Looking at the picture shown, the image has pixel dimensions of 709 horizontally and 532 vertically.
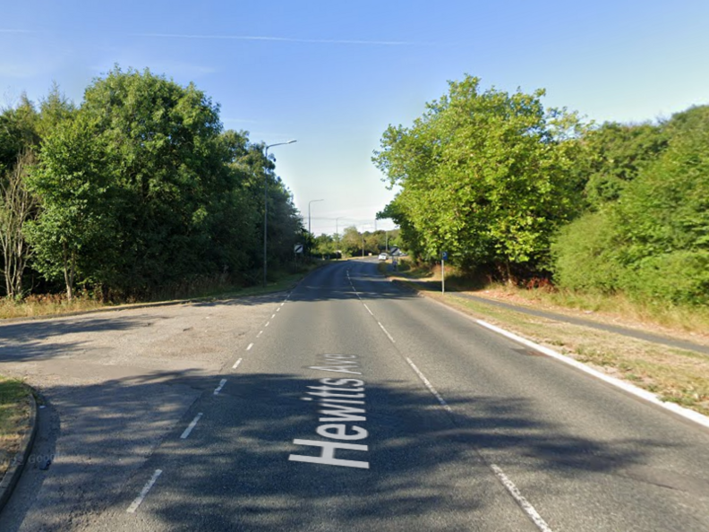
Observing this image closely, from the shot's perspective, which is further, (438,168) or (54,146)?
(438,168)

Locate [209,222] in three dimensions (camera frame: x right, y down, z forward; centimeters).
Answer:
(-827, -248, 2740)

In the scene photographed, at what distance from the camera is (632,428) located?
19.2 ft

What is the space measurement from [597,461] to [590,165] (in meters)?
41.1

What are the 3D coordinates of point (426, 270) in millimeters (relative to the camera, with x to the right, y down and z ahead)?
(8525, 477, 55237)

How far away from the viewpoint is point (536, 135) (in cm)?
2596

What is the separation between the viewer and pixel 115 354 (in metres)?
10.9

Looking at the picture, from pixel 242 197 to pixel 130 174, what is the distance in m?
12.1

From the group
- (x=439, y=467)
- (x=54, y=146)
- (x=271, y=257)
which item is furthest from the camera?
(x=271, y=257)

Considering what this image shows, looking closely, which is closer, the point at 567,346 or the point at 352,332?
the point at 567,346

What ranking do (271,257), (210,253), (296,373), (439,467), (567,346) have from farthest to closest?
(271,257) → (210,253) → (567,346) → (296,373) → (439,467)

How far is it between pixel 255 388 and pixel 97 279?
18845 mm

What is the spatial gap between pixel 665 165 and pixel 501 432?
14414 millimetres

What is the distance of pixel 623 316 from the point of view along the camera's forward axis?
53.2 feet

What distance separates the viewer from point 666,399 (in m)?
6.90

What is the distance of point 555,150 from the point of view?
26.0m

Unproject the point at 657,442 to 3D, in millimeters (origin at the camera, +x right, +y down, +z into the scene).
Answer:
(3554, 2072, 5386)

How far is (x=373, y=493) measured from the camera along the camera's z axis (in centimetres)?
420

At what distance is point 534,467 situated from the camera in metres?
4.74

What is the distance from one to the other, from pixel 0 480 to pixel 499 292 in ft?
86.0

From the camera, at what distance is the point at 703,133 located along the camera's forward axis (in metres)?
16.4

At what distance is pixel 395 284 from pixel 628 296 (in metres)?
23.4

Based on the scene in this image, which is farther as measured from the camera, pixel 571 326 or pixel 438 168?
pixel 438 168
